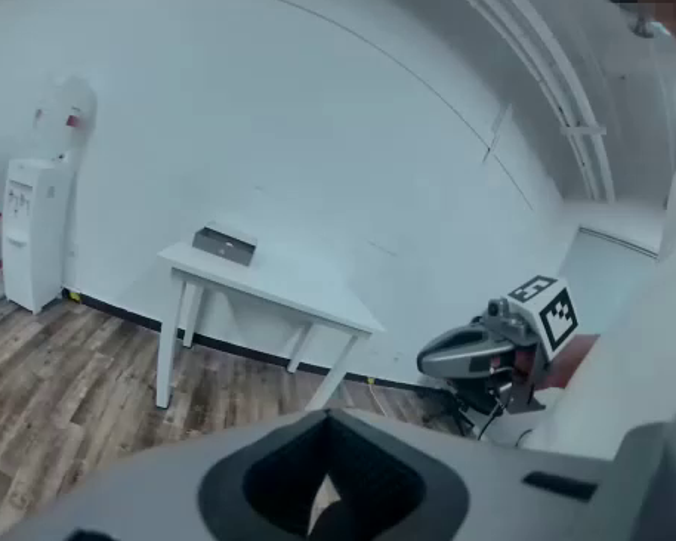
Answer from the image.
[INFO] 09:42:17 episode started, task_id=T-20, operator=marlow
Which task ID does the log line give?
T-20
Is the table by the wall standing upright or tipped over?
The table is standing upright on its legs.
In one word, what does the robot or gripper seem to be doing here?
Unclear
I want to know how far the box at pixel 224,244 is from the camera. [meters] Number only.
0.693
What's the range from the camera to the spot at 256,368 in meters? Number only.
1.222
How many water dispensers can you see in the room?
Just one
